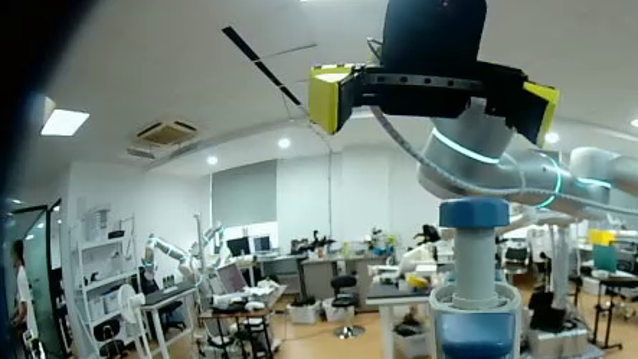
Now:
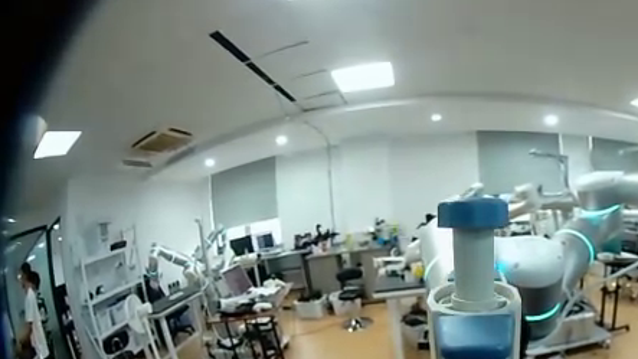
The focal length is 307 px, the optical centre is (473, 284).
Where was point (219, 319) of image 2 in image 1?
[211, 315]
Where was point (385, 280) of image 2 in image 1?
[379, 287]
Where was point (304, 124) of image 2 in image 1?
[308, 129]
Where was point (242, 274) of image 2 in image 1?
[237, 273]
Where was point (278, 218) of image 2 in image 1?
[276, 221]
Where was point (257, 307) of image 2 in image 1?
[249, 306]
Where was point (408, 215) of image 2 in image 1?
[405, 226]
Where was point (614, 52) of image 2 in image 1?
[617, 71]
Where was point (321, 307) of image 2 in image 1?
[314, 313]
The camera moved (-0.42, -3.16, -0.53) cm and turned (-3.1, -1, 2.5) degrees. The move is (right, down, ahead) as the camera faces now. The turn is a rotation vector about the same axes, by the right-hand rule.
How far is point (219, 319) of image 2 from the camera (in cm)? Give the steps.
In image 1: (211, 315)
Lens distortion: too large to triangulate
Depth by eye ≈ 138.0 cm
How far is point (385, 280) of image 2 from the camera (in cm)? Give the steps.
In image 1: (379, 287)
Lens distortion: small
Corrected for the turn = (379, 287) rotated by (3.1, 1, -2.5) degrees = (385, 274)
Shift in y = 274 - 280 = -6 px, too small to triangulate
Depth by eye ≈ 194.3 cm
